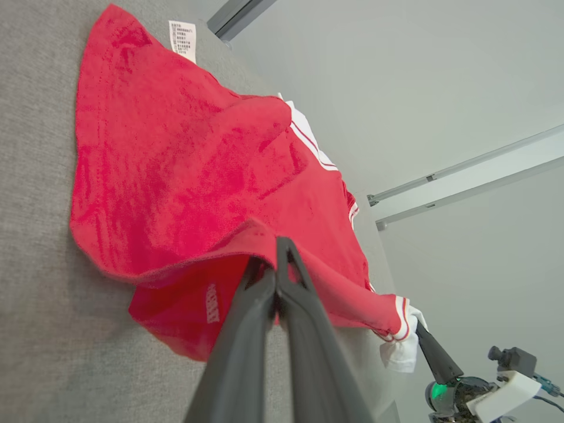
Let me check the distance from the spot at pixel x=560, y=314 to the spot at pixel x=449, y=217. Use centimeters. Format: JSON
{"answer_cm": 46.3}
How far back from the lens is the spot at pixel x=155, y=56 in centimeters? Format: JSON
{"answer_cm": 21.2}
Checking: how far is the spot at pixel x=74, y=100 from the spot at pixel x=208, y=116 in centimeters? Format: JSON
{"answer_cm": 9.3}
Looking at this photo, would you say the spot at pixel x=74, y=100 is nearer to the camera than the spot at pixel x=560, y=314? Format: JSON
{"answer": true}
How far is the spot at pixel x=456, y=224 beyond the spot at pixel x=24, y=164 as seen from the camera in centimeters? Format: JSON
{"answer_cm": 101.4}
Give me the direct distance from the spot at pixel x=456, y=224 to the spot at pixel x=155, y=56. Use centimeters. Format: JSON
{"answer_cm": 123.1}
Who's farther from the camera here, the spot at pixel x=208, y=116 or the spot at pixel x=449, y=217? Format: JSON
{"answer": "spot at pixel x=449, y=217"}
